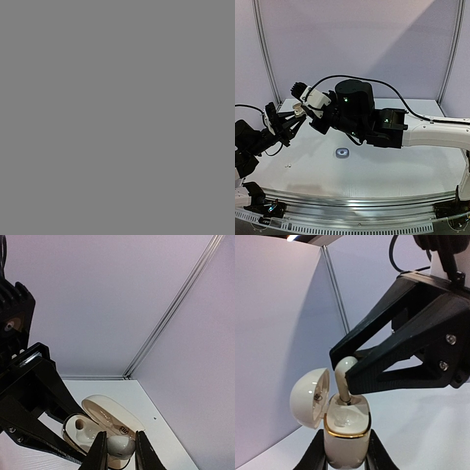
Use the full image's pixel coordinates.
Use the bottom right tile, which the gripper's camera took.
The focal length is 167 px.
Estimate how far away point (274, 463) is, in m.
0.467
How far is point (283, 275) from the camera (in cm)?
71.3
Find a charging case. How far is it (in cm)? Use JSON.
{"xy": [346, 423], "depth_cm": 7.6}
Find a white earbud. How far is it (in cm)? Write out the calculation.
Pixel: (343, 387)
Edges: (340, 399), (347, 357)
Size in pixels = √((347 − 340)² + (399 − 357)²) = 43 px
Real size ≈ 2.4 cm
Distance = focal length × real size / size in pixels = 167 × 2.4 / 43 = 9.3 cm
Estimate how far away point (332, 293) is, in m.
0.988
